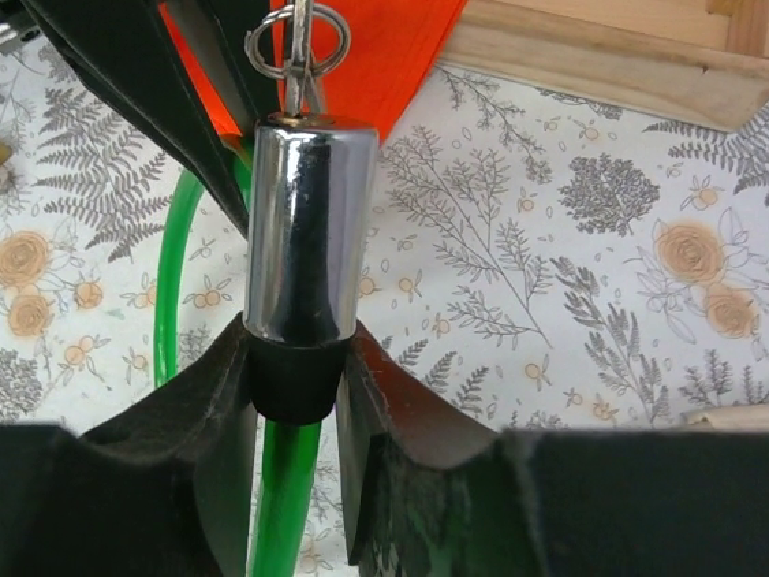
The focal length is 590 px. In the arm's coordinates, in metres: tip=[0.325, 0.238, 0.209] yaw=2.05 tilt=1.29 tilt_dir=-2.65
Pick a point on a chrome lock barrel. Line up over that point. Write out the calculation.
Chrome lock barrel: pixel (310, 222)
Where the gripper would land: (297, 328)
Offset right in the image ≈ 0.007 m
Offset up in the image ≈ 0.002 m
Image right, in the arm's axes = (cos(yaw), sin(yaw)) = (cos(2.05), sin(2.05)) = (-0.461, 0.887)
Image up, in the arm's axes = (-sin(yaw), cos(yaw)) = (-0.887, -0.461)
Move = offset right × image right + offset up × image up = 0.007 × (-0.461, 0.887) + 0.002 × (-0.887, -0.461) = (-0.005, 0.005) m
New position = tip + move = (0.325, 0.238) + (-0.005, 0.005) = (0.320, 0.243) m
Length of the move = √((-0.005)² + 0.005²) = 0.007 m
Lined up already (within 0.02 m)? 0.007 < 0.02, so yes
